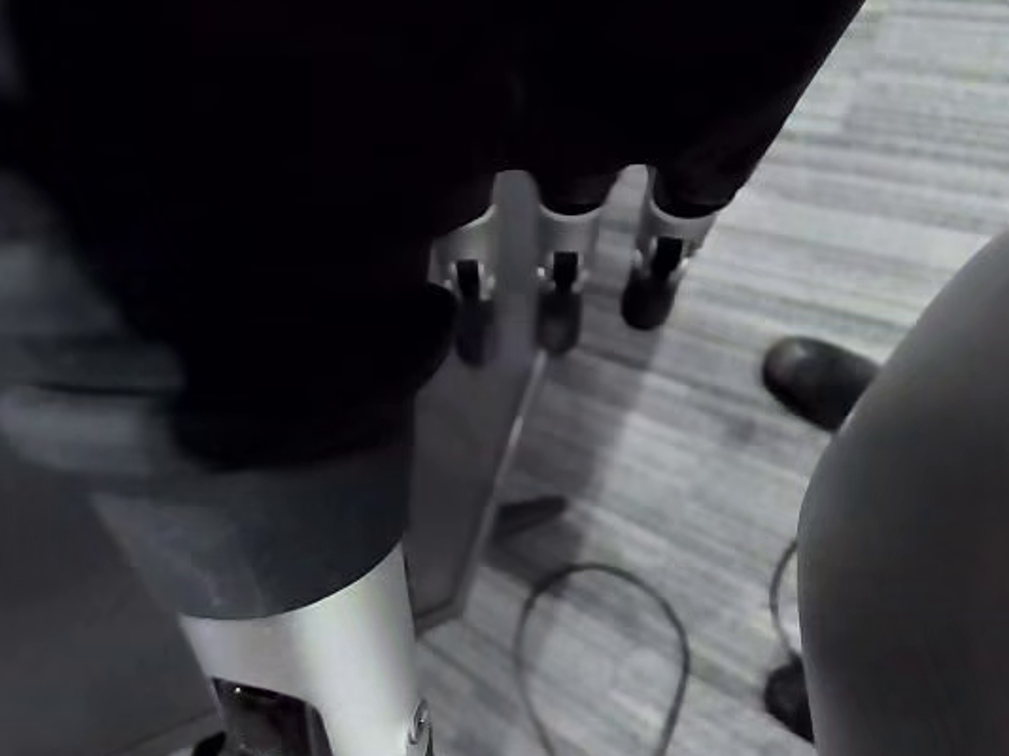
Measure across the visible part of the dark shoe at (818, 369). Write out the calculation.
Actual size ≈ 7.3 cm
Edges: (796, 415), (831, 344)
Size in the image = √((831 − 796)² + (415 − 344)²) = 79 px
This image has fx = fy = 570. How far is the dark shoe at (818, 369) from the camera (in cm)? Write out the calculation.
Distance from the camera = focal length × actual size ÷ size in the image = 570 × 7.3 ÷ 79 = 52.7 cm
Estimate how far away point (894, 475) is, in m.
0.132
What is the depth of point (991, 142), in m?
0.475
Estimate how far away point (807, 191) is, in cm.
53.7
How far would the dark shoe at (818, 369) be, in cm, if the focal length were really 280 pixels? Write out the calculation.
Distance from the camera = focal length × actual size ÷ size in the image = 280 × 7.3 ÷ 79 = 25.9 cm
